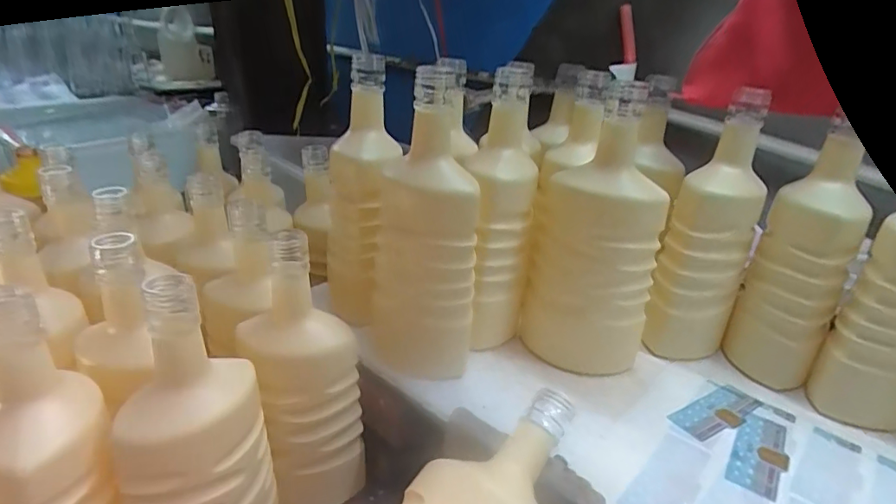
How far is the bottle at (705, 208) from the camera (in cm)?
47.4
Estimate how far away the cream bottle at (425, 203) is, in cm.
42.5
